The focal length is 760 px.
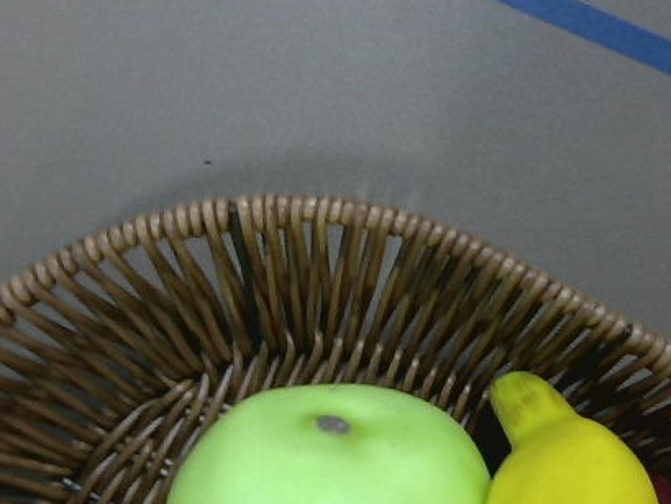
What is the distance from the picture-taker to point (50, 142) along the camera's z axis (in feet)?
0.742

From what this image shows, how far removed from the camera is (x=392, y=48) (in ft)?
0.745

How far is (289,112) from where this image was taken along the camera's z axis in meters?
0.226

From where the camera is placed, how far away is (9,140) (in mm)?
226

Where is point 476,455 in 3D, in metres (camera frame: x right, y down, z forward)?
(0.032, 0.046, 0.169)

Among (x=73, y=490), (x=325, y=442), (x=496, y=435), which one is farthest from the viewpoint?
(x=73, y=490)

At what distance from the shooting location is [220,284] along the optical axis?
0.660ft

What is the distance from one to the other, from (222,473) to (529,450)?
65mm

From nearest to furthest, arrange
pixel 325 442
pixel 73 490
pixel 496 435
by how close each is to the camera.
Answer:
1. pixel 325 442
2. pixel 496 435
3. pixel 73 490

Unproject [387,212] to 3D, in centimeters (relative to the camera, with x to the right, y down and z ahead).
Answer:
(1.3, -1.0, 18.5)

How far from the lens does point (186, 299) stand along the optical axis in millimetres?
201

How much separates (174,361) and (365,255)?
6.2cm

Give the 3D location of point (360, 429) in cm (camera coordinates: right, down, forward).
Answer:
(0.5, 3.8, 16.1)

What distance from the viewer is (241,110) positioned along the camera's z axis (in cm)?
22.6

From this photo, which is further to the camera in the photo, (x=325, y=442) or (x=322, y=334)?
(x=322, y=334)

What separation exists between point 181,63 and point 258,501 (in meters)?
0.132

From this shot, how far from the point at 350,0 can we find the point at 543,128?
70mm

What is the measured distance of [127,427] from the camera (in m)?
0.215

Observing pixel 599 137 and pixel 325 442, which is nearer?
pixel 325 442

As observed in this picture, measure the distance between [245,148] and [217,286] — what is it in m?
0.046

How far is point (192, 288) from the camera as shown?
0.198 meters

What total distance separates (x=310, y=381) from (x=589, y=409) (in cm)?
7.9

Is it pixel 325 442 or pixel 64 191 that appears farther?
pixel 64 191
